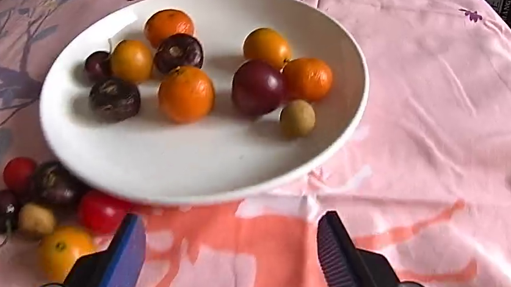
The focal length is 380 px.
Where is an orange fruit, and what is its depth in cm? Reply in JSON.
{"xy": [185, 94], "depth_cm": 25.8}
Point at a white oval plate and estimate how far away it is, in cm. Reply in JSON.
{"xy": [220, 158], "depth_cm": 25.4}
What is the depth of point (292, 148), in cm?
25.1
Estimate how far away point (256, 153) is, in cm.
25.5
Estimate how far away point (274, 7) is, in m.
0.354
